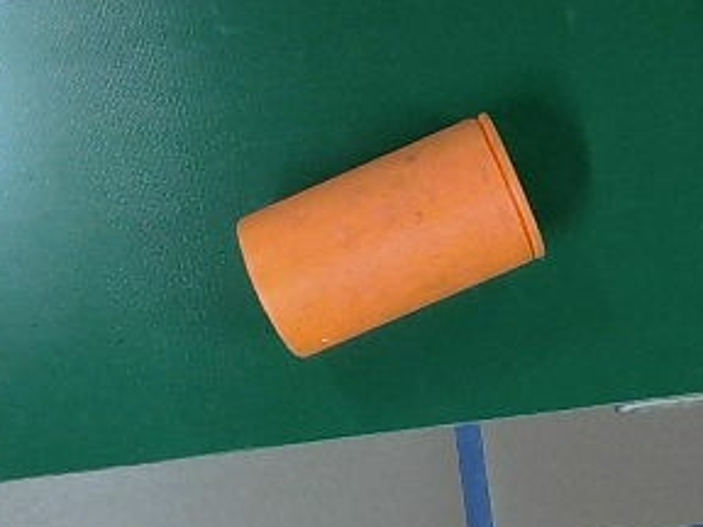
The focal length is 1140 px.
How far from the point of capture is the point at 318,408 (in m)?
0.366

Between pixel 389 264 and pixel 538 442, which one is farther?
pixel 538 442

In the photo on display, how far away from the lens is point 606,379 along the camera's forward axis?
14.09 inches

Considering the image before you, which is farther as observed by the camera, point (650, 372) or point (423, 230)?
point (650, 372)

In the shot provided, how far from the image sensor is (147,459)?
1.214ft

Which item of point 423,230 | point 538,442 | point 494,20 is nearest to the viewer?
point 423,230

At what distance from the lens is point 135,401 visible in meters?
0.369

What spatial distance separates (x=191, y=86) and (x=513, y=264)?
0.114m

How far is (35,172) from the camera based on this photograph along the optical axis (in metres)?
0.368

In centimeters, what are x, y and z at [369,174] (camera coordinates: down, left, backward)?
(-2.6, -0.6, -34.2)

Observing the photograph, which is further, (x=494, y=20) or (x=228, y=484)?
(x=228, y=484)

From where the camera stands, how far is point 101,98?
36.5cm

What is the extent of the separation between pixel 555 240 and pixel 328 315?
78 mm

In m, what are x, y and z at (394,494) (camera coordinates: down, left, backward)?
(0.090, -0.016, -0.438)

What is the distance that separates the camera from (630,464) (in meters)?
0.431

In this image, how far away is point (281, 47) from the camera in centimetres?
36.0

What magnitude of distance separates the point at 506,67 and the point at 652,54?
1.78 inches

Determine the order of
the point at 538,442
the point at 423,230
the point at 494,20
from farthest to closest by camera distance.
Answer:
the point at 538,442 > the point at 494,20 > the point at 423,230

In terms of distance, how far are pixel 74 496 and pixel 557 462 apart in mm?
189

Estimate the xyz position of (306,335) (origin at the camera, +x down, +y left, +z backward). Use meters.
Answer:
(0.022, 0.013, -0.341)

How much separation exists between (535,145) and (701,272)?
6.6 cm

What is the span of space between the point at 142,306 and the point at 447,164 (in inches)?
4.29

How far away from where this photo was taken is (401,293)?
338 millimetres
